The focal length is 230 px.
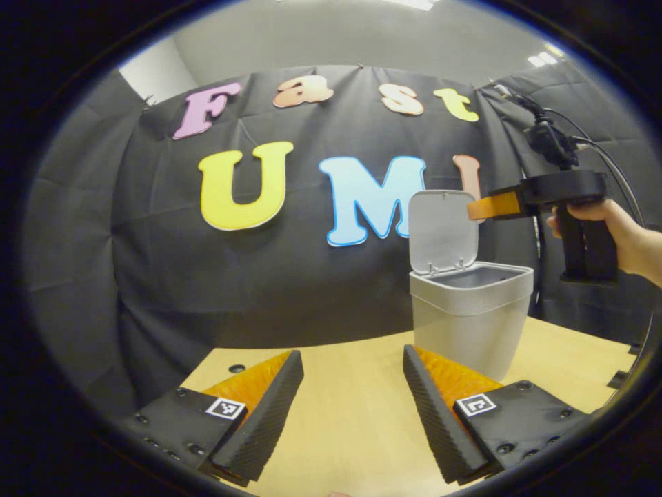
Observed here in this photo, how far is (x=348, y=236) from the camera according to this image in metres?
0.691

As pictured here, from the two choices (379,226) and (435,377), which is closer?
(435,377)

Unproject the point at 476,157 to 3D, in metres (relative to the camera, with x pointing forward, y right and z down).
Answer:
(0.767, 0.656, -0.483)

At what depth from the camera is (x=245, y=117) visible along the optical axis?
647 millimetres

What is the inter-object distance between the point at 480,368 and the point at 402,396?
0.188m

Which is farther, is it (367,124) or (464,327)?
(367,124)

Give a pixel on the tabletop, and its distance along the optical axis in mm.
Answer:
(350, 414), 327 mm

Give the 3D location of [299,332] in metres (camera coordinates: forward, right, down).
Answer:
(0.706, -0.112, 0.327)

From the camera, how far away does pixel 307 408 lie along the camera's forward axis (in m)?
0.357

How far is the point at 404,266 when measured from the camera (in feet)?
2.381

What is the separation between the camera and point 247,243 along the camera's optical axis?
671 mm

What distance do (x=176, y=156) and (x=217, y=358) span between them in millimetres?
841

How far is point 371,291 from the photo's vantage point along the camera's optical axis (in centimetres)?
72.2

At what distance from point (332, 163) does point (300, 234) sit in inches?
11.18

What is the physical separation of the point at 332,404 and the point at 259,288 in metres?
0.458

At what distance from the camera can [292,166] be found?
0.678 m

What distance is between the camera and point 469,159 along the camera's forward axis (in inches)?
29.16

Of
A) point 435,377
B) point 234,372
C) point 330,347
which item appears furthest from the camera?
point 330,347
